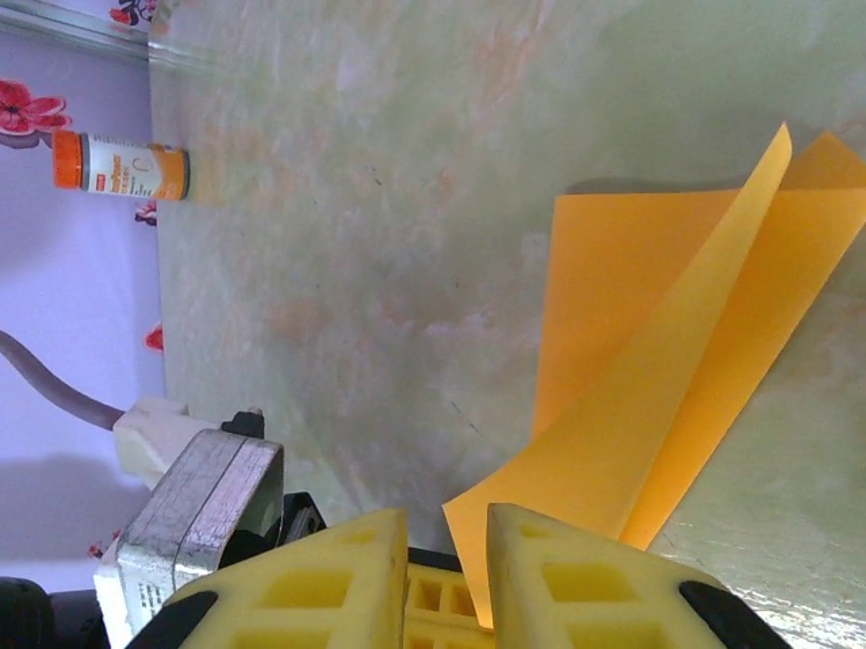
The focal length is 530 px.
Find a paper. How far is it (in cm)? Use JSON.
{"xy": [681, 291], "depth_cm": 13.3}
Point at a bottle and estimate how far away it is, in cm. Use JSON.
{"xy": [91, 162], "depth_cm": 46.5}
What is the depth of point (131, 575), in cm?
12.1
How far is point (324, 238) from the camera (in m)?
0.292
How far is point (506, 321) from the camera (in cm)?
18.4
